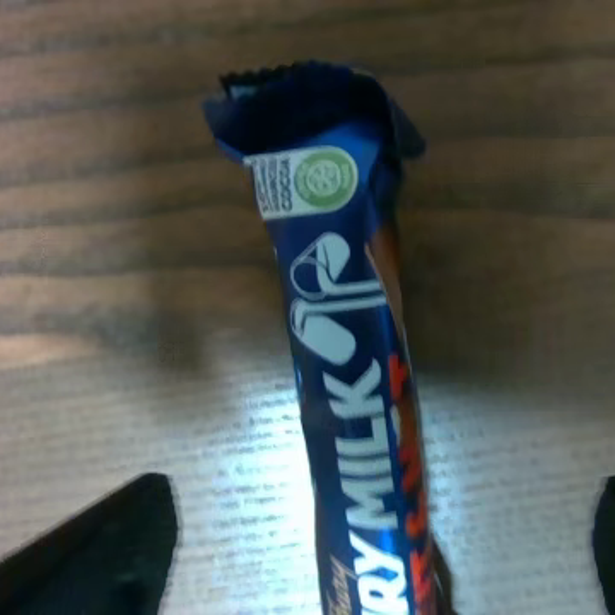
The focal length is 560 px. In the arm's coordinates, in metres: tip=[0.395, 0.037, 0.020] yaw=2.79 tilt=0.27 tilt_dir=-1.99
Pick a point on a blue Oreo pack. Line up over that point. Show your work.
Blue Oreo pack: at (304, 118)
Where the gripper would land: (374, 499)
Offset right in the image: about -0.012 m
Offset up in the image: about 0.064 m
Image right, in the arm's axes = (cos(yaw), sin(yaw)) = (cos(2.79), sin(2.79)) = (-0.939, 0.344)
Image up, in the arm's axes = (-sin(yaw), cos(yaw)) = (-0.344, -0.939)
Move = offset right * image right + offset up * image up = -0.012 * (-0.939, 0.344) + 0.064 * (-0.344, -0.939) = (-0.011, -0.064) m
New position = tip + move = (0.395, 0.037) + (-0.011, -0.064) = (0.384, -0.027) m
Distance to move = sqrt((-0.011)^2 + (-0.064)^2) = 0.065 m
Lined up to begin with (within 0.02 m)? 0.065 >= 0.02, so no
